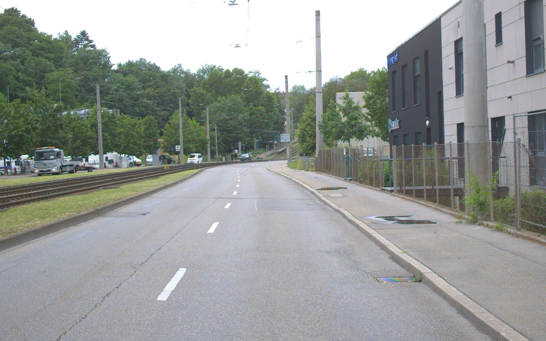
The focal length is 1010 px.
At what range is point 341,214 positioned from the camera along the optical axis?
83.7 ft

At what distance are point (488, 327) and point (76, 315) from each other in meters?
3.87

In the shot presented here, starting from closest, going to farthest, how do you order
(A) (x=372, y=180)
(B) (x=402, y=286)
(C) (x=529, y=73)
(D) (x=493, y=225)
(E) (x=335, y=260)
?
(B) (x=402, y=286) → (E) (x=335, y=260) → (D) (x=493, y=225) → (C) (x=529, y=73) → (A) (x=372, y=180)

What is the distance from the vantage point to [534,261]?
13.7 meters

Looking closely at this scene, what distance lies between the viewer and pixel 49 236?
59.9 feet

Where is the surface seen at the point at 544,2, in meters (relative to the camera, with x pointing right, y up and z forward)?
(8.26, 5.09, 30.75)

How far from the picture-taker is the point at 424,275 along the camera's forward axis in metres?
13.2

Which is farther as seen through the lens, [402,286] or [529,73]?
[529,73]

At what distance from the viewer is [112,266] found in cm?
1383

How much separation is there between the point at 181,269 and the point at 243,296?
9.22 feet

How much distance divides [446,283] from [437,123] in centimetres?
3738

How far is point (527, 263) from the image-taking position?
43.9 ft

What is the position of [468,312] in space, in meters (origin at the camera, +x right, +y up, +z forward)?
(1.94, -1.40, 9.99)

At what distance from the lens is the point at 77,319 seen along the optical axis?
9446 millimetres

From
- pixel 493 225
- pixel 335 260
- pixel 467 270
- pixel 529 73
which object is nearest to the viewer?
pixel 467 270

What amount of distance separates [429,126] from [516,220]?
3159 centimetres

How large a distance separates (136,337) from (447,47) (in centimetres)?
3853

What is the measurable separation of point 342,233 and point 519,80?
1554 centimetres

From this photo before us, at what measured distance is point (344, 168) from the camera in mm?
56119

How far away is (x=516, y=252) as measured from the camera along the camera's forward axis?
1474cm

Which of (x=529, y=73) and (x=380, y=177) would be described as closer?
(x=529, y=73)

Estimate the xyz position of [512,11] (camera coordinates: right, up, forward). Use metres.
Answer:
(7.98, 5.28, 33.66)

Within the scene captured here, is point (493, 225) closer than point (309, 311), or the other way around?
point (309, 311)
